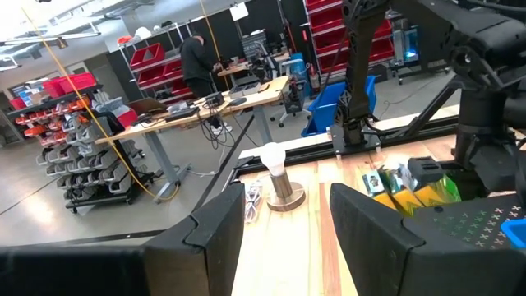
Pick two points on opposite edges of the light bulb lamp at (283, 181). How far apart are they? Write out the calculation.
Real span ≈ 15.7 cm
Opposite edges: (278, 144), (288, 210)
Apparent span = √((288 − 278)² + (210 − 144)²) = 67 px
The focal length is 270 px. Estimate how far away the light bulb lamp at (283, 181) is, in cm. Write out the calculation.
Depth = focal length × real span / apparent span = 270 × 15.7 / 67 = 63.3 cm
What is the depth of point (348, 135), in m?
0.750
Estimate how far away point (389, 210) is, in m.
0.078
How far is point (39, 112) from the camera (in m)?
2.652
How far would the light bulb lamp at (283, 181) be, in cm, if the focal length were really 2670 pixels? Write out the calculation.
Depth = focal length × real span / apparent span = 2670 × 15.7 / 67 = 625.7 cm
